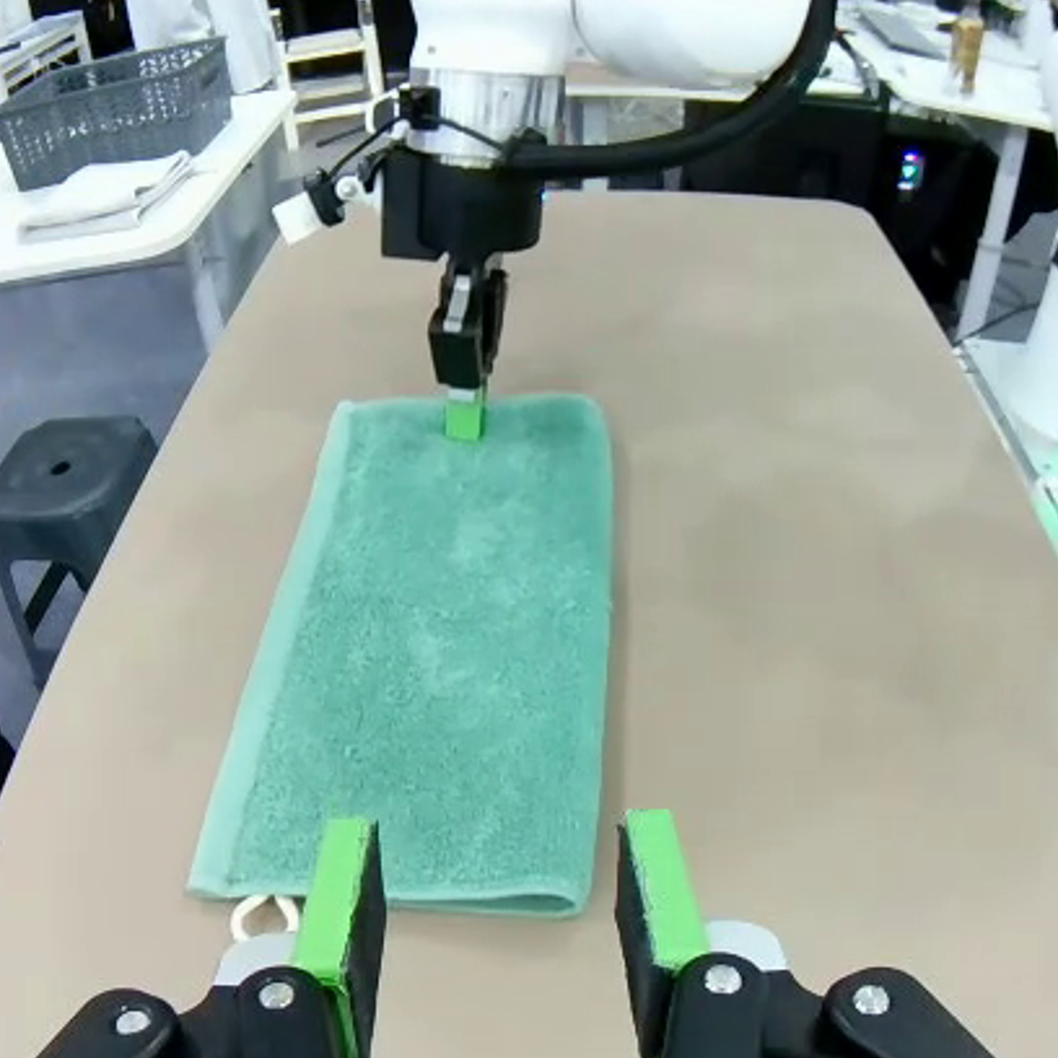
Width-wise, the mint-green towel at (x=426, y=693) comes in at 19 centimeters.
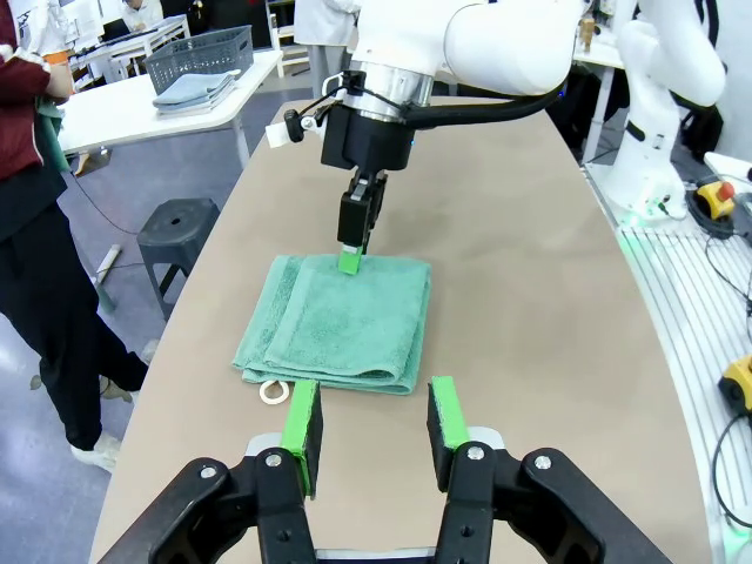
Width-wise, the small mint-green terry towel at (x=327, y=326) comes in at 20 centimeters.
